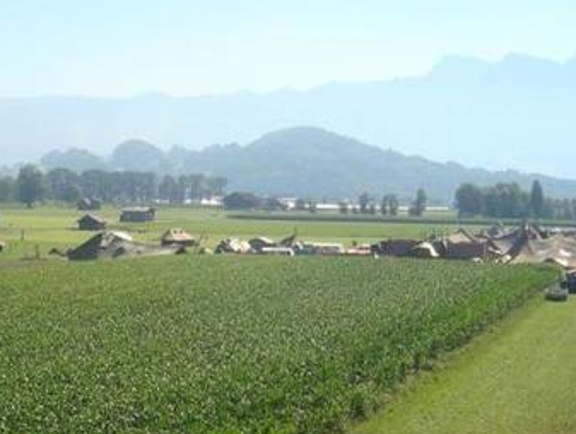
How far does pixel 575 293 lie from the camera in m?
78.5

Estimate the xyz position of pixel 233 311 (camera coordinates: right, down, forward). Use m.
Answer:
(-3.33, 5.78, 50.35)

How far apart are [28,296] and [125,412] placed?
106ft

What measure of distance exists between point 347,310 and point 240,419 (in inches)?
1026

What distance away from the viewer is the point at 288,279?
71980 mm

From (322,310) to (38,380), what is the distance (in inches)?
968

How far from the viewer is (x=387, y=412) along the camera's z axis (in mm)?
33112

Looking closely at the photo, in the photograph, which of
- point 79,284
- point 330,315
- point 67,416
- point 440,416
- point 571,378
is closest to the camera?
point 67,416

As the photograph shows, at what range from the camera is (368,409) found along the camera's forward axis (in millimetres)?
32581

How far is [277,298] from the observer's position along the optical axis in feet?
191

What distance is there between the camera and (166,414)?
88.2 ft

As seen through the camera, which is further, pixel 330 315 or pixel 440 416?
pixel 330 315

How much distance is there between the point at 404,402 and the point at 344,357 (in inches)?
140

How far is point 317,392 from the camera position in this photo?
3091 cm

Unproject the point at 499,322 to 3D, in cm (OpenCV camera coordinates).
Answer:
(1449, 726, 5783)

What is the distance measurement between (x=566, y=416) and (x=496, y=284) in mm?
36684

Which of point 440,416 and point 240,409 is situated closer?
point 240,409

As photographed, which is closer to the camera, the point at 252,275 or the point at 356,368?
the point at 356,368

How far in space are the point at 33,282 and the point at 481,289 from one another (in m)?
35.2

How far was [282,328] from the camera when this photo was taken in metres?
43.9

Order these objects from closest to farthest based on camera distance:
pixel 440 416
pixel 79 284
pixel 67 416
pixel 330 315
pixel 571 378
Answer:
pixel 67 416, pixel 440 416, pixel 571 378, pixel 330 315, pixel 79 284

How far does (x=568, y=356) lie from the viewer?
46.8 metres

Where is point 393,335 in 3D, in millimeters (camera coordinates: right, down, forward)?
(5490, 6207, 43521)
